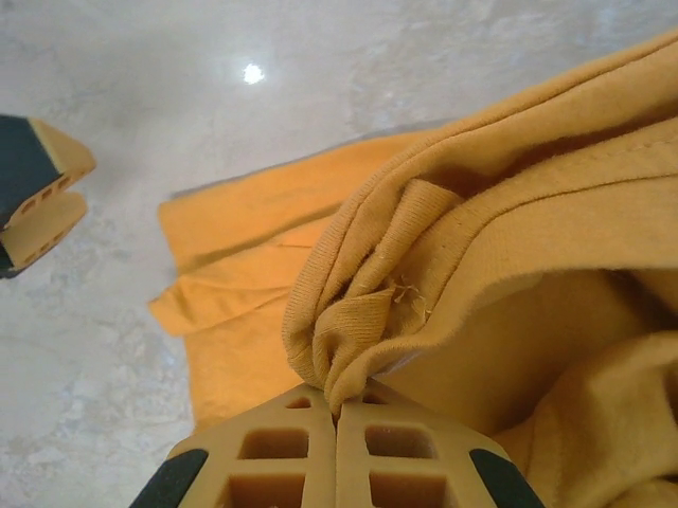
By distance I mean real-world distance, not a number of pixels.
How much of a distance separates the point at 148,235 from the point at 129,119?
11.1 cm

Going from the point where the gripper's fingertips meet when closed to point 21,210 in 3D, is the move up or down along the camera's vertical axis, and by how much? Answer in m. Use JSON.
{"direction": "up", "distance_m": 0.056}

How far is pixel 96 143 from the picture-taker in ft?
1.284

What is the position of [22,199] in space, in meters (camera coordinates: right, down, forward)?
(-0.159, -0.026, 0.210)

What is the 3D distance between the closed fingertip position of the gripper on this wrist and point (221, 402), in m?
0.255

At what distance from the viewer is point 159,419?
0.346m

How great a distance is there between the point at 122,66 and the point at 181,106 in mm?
86

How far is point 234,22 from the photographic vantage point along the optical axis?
1.134 feet

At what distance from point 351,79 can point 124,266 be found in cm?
25.2

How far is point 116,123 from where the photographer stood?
38.4 cm

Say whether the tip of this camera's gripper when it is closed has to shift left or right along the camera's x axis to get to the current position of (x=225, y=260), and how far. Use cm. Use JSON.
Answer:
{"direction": "left", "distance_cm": 8.4}

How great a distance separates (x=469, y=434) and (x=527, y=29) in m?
0.282

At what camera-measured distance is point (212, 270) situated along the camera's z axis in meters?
0.314

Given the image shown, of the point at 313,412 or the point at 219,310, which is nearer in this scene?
the point at 313,412

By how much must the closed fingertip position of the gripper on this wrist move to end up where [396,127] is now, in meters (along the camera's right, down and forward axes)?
(0.041, -0.121, 0.198)

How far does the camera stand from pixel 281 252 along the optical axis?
0.297 meters

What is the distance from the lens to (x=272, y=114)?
327 millimetres

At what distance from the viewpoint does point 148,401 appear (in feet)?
1.150

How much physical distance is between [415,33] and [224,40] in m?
0.162

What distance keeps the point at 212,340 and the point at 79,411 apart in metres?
0.166

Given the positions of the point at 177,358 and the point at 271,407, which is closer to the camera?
the point at 271,407

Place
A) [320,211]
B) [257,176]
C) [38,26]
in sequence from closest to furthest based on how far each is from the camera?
1. [320,211]
2. [257,176]
3. [38,26]

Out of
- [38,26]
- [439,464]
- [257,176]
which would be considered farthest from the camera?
[38,26]

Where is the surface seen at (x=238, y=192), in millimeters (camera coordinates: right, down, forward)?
(-75, -46, 320)

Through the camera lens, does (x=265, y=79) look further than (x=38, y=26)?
No

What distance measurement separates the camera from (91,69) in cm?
40.1

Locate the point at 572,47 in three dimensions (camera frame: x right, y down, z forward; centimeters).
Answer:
(14.7, -12.7, 25.7)
